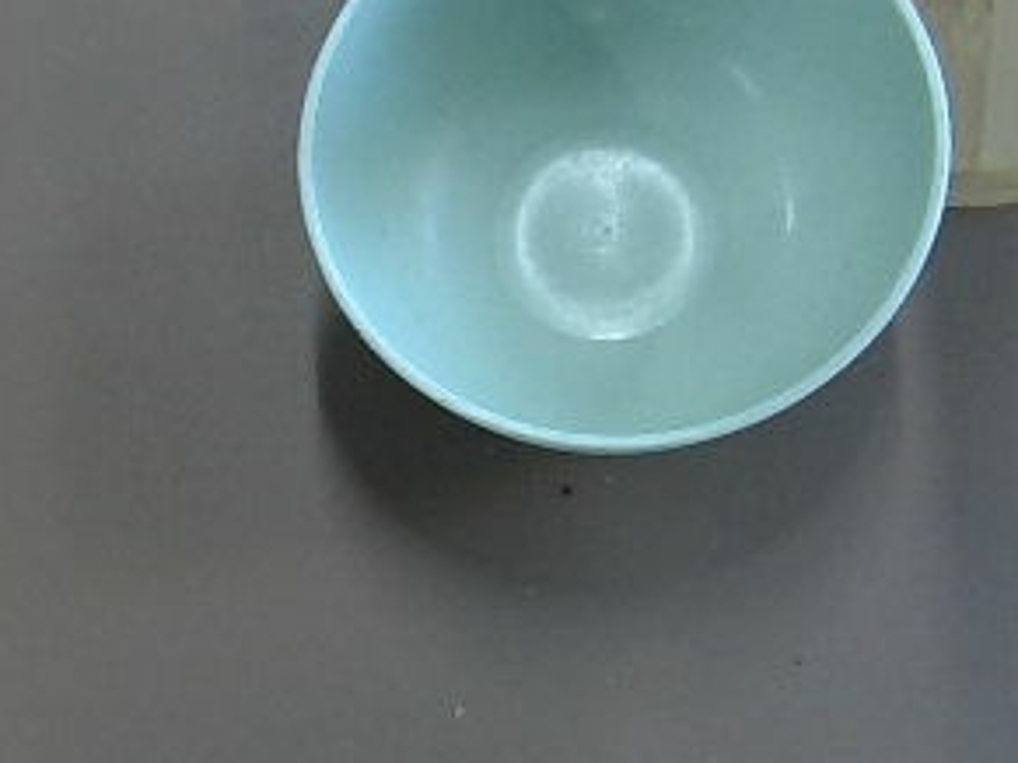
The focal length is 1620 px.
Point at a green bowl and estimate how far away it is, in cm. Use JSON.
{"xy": [627, 134], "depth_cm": 38.9}
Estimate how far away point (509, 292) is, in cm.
38.5
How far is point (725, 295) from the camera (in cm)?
37.5
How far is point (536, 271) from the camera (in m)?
0.387
